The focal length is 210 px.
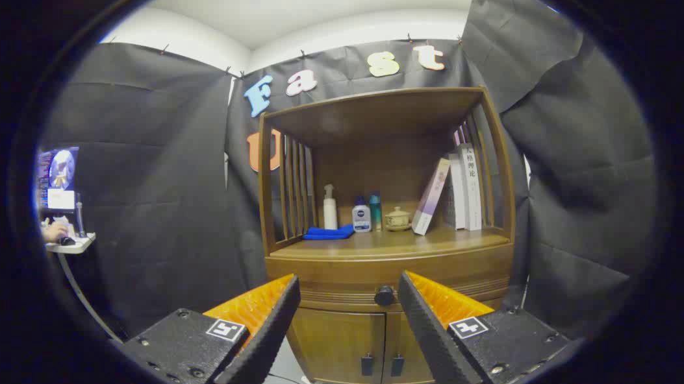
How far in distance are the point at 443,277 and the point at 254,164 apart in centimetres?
116.8

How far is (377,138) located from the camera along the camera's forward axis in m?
0.737

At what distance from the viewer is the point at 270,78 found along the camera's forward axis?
1.300m

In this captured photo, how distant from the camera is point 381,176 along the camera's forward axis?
74.9 centimetres

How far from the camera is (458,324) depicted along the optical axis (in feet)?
0.198

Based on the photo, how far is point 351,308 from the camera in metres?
0.386

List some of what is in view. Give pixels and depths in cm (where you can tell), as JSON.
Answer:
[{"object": "small blue-capped bottle", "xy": [361, 215], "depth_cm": 71.1}, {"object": "folded blue cloth", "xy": [329, 233], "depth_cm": 63.0}, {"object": "white pump bottle", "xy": [330, 207], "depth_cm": 73.7}, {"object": "round dark knob", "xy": [384, 295], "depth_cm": 33.4}, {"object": "small shelf", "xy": [80, 246]}, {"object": "small ceramic pot", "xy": [397, 219], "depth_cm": 64.4}]

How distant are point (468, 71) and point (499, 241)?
1.184 m

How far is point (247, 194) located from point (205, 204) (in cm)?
27.6

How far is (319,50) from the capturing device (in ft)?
4.173

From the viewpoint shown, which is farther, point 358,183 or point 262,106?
point 262,106

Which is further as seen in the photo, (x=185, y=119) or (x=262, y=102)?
(x=262, y=102)

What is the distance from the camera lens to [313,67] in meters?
1.228

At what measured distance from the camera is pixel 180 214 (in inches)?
34.52

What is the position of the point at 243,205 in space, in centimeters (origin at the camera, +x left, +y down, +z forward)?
(60.8, 9.2, 118.3)

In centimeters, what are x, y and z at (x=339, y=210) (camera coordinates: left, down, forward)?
(1.0, 7.9, 78.0)

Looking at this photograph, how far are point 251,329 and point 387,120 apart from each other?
24.28 inches
